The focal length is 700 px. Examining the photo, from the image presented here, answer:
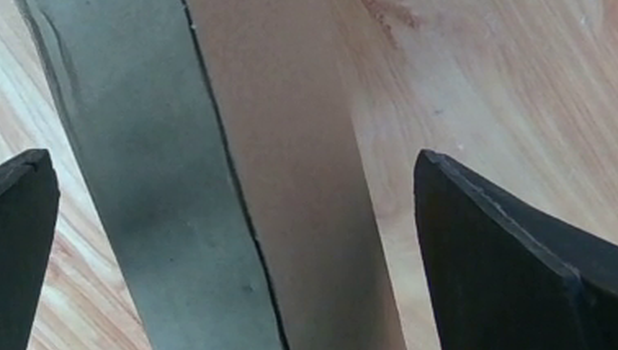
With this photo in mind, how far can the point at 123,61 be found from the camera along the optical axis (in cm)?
11.9

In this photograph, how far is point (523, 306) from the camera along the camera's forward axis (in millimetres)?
96

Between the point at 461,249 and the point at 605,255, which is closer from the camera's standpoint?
the point at 605,255

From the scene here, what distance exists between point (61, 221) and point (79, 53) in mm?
131

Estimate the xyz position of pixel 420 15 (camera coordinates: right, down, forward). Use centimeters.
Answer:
(3.4, -4.9, 21.7)

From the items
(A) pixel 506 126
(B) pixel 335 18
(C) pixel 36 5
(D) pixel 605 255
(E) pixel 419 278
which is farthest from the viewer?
(E) pixel 419 278

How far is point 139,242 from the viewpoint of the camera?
0.136 m

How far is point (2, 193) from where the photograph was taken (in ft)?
0.366

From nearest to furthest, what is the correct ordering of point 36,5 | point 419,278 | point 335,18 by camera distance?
1. point 36,5
2. point 335,18
3. point 419,278

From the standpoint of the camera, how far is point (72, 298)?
0.823 ft

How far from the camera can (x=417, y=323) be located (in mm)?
270

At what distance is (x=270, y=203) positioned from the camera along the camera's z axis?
0.133 m

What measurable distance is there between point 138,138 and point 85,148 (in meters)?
0.011

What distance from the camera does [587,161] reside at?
24.6cm

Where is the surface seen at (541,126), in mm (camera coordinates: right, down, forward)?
(75, -16, 238)

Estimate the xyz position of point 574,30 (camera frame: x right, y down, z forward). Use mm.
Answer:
(82, -46, 224)

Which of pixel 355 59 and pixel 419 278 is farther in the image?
pixel 419 278

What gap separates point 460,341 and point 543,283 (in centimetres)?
3.8

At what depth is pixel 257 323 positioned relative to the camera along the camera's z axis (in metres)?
0.138

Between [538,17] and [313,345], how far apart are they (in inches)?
5.25

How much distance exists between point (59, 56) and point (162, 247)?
4.2 centimetres

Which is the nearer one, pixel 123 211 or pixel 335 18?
pixel 123 211

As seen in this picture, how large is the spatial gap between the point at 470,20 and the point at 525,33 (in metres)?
0.018
